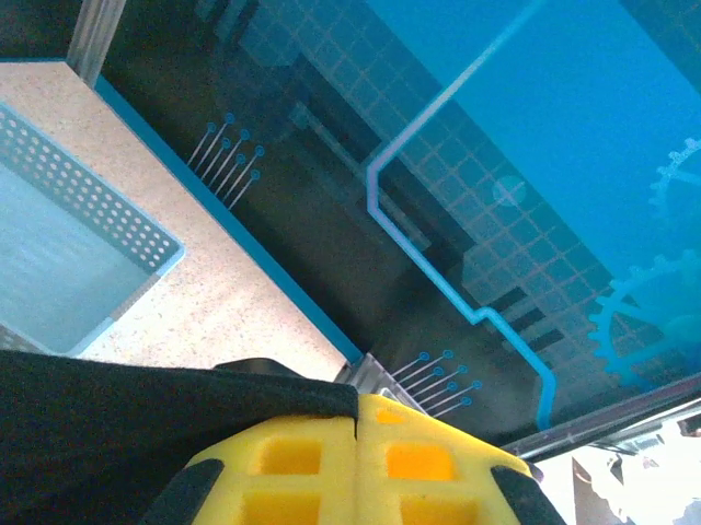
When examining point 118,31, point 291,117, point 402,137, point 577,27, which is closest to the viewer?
point 577,27

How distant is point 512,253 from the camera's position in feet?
2.00

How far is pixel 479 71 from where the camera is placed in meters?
0.53

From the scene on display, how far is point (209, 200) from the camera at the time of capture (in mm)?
762

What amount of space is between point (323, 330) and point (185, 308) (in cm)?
24.8

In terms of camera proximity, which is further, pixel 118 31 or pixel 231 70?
pixel 118 31

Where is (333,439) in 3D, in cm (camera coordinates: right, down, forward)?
(-0.3, 2.9, 7.0)

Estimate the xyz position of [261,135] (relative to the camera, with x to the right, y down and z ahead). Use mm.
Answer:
(-145, -206, 691)

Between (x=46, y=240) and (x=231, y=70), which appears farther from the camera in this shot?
(x=231, y=70)

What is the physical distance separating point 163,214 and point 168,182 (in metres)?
0.08

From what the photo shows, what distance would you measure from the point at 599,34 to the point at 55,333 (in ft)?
2.27

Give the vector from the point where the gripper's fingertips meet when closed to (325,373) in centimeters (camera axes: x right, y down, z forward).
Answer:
(-4.1, 14.8, 60.1)

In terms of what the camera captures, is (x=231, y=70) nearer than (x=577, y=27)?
No

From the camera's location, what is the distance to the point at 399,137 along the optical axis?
60.6 cm

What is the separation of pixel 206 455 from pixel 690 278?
0.65 m

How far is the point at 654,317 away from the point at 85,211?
76.9cm

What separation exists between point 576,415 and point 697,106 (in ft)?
1.54

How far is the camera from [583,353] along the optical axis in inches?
24.86

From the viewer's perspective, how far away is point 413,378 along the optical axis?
2.544 feet

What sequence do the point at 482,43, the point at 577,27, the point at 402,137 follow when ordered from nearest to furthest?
the point at 577,27 < the point at 482,43 < the point at 402,137

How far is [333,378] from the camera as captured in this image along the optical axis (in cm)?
69.8

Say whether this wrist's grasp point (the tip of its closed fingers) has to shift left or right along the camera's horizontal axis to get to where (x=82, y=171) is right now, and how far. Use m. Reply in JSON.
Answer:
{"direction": "left", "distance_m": 0.331}

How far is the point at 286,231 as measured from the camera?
2.459ft

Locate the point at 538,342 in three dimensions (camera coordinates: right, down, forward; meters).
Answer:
(0.289, 0.125, 0.652)

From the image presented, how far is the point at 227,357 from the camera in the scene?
0.59m

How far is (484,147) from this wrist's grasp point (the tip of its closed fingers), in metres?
0.54

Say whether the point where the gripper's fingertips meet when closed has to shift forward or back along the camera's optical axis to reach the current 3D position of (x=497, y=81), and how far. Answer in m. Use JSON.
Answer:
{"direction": "forward", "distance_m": 0.435}
